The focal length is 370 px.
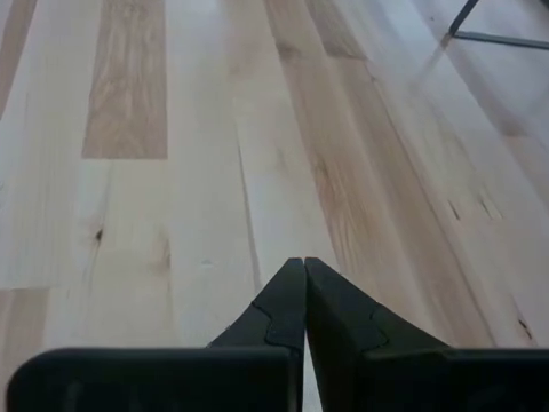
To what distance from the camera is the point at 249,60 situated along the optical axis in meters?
0.285

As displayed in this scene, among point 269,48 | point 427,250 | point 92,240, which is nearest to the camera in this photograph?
point 92,240

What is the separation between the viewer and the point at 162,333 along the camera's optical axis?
0.161 metres

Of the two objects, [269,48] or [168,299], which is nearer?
[168,299]

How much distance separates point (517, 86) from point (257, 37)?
25.4 centimetres

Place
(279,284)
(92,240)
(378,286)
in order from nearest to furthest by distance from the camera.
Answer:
(279,284), (92,240), (378,286)

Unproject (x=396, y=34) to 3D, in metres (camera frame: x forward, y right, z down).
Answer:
(0.360, 0.117, -0.165)

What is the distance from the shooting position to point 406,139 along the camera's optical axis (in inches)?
10.85

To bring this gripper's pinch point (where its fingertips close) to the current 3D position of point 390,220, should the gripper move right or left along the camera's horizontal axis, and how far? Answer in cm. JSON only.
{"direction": "right", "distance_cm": 6.2}

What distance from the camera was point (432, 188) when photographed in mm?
253

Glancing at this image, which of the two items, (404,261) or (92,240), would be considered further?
(404,261)

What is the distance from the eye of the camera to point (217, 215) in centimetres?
20.1

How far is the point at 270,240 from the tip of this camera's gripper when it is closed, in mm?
91

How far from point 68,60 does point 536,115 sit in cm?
38.6

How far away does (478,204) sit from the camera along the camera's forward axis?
0.254m

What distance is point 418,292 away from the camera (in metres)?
0.204

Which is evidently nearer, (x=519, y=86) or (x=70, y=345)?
(x=70, y=345)

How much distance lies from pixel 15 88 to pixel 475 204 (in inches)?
11.83

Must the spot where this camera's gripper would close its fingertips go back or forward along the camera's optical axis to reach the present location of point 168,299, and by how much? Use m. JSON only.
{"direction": "forward", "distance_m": 0.060}

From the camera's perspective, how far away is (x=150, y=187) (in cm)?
20.1

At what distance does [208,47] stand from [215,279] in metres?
0.187

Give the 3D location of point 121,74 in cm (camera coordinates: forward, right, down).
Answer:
(24.4, -10.1, -8.7)

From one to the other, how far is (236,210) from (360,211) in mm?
76

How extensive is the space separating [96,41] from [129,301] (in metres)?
0.191

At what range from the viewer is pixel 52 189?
18.6 cm

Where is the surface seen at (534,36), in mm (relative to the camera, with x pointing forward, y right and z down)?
(435, 303, -198)

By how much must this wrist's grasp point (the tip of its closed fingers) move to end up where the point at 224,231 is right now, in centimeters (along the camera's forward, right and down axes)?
(8.7, -3.5, -0.6)
